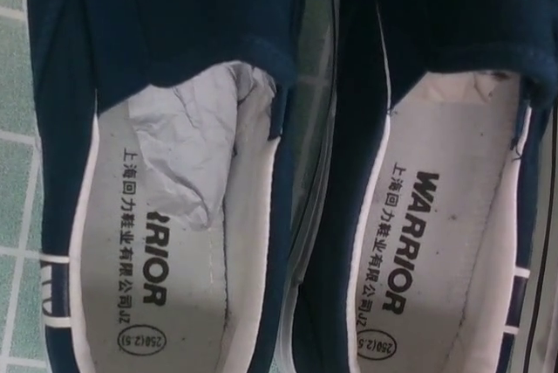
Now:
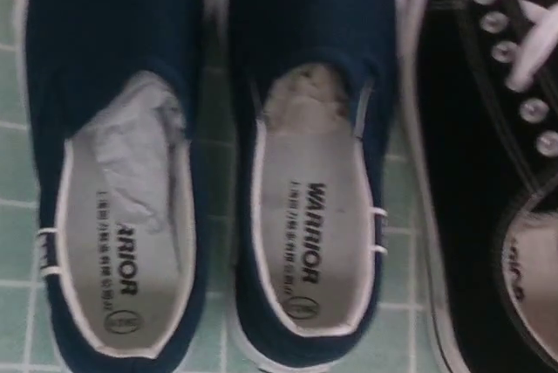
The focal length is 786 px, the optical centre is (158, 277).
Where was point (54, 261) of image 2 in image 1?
[60, 317]
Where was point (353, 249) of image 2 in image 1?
[467, 298]
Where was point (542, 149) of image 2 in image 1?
out of view
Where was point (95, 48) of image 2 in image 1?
out of view
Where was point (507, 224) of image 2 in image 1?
out of view
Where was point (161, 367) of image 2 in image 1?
out of view
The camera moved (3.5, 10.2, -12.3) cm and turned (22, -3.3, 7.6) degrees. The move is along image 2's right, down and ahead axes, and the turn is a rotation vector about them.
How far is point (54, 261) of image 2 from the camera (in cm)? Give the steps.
In image 1: (60, 317)
Lens distortion: small
With the camera's turn undone = (60, 317) rotated by (-22, 3.3, -7.6) degrees = (127, 651)
Parallax in y = 651 - 261 = 390 px
Pixels from centre = 651 - 277 = 374 px
Depth = (focal length × move down - pixels from centre × move ahead) / parallax = (786 × 10.2 - 374 × (-12.3)) / 390 = (8017.2 - (-4600.2)) / 390 = 12617.4 / 390 = 32.4 cm
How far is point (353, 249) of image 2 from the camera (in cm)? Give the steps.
In image 1: (467, 298)
Lens distortion: small
With the camera's turn undone = (467, 298) rotated by (-22, 3.3, -7.6) degrees = (570, 572)
Parallax in y = 572 - 249 = 323 px
Pixels from centre = 572 - 277 = 295 px
Depth = (focal length × move down - pixels from centre × move ahead) / parallax = (786 × 10.2 - 295 × (-12.3)) / 323 = (8017.2 - (-3628.5)) / 323 = 11645.7 / 323 = 36.1 cm
